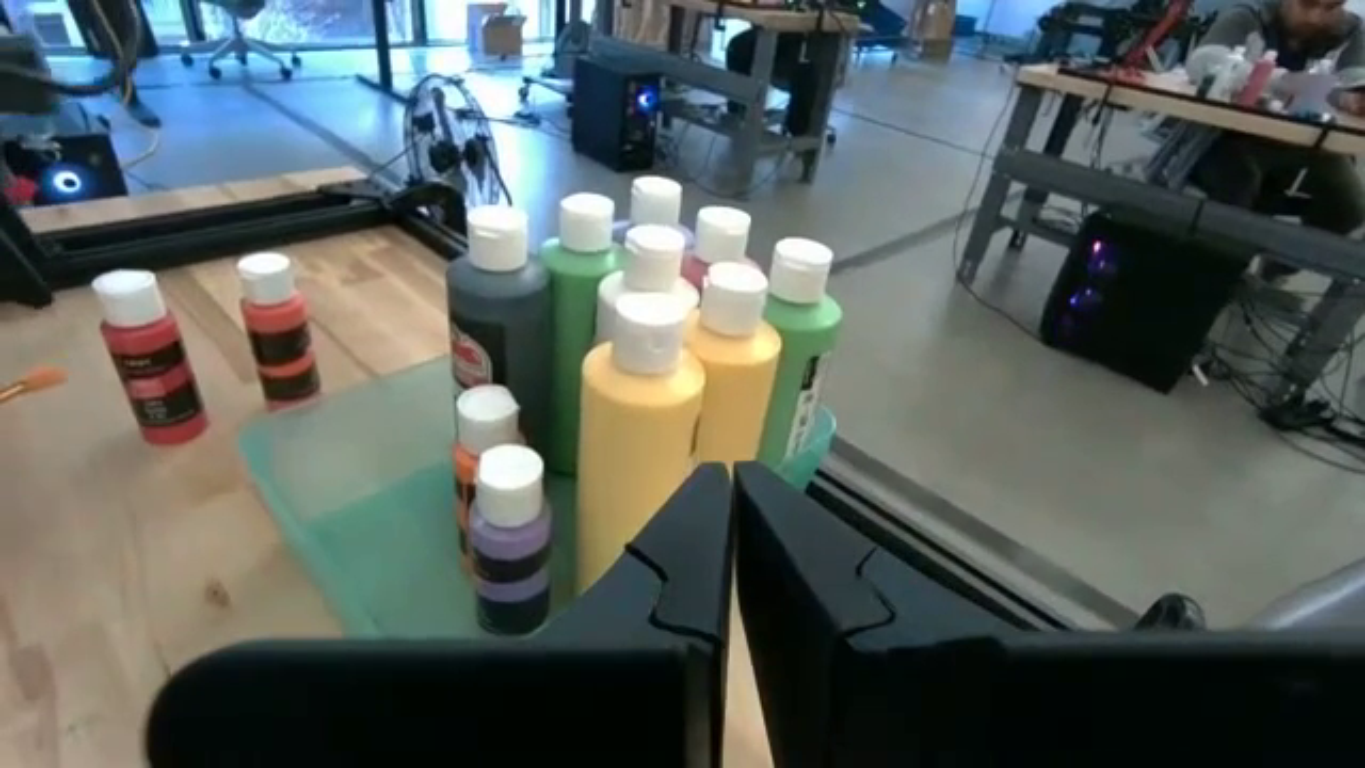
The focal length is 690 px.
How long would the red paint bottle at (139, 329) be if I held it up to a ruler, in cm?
10.3 cm
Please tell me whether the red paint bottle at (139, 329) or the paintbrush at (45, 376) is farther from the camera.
the paintbrush
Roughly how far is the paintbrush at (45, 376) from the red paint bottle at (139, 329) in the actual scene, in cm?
13.7 cm
